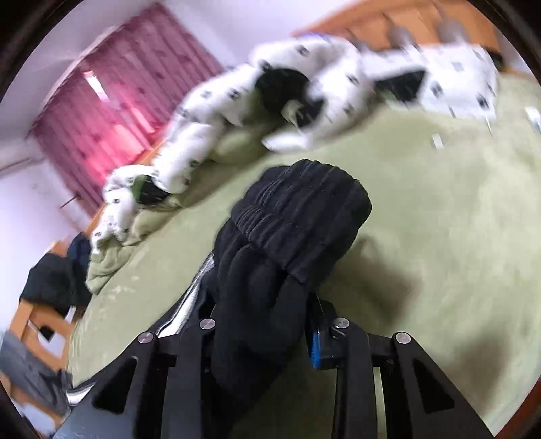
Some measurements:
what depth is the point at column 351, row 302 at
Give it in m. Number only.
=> 0.160
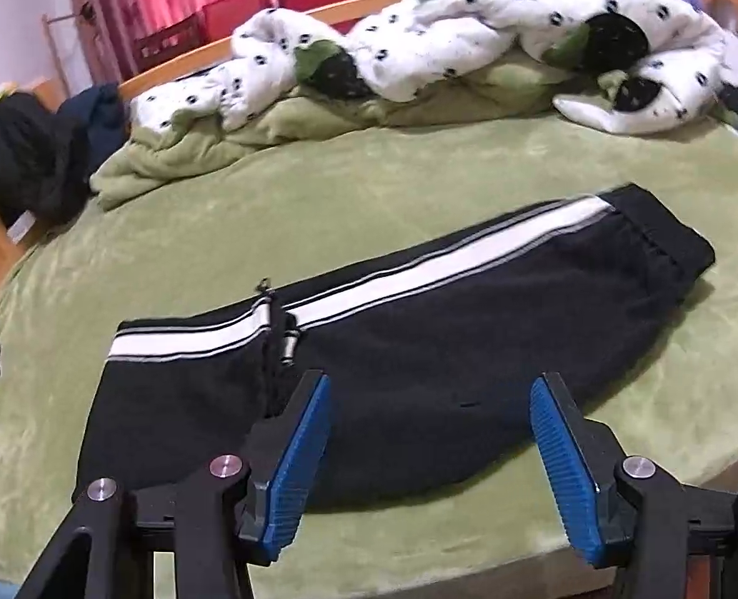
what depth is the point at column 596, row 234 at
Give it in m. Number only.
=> 0.392
